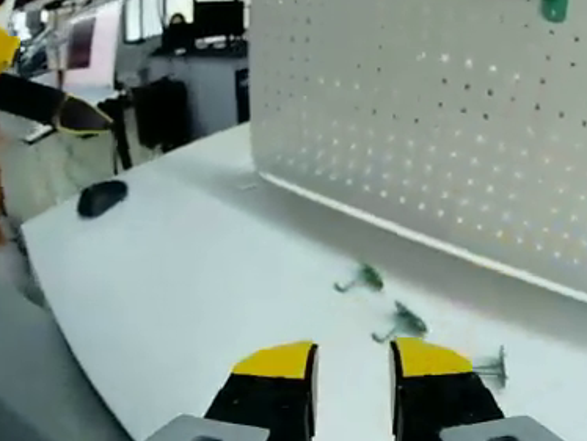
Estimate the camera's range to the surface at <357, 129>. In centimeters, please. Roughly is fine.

The camera is 39 centimeters from the surface at <357, 129>.

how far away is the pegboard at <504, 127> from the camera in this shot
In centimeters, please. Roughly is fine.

Looks like 27 centimeters.

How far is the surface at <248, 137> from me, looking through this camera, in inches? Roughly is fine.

The depth is 28 inches.

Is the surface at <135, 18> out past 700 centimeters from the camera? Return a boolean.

False

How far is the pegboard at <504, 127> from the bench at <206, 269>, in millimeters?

My estimate is 358 millimeters.

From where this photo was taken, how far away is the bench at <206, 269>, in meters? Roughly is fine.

Roughly 0.38 meters from the viewpoint.

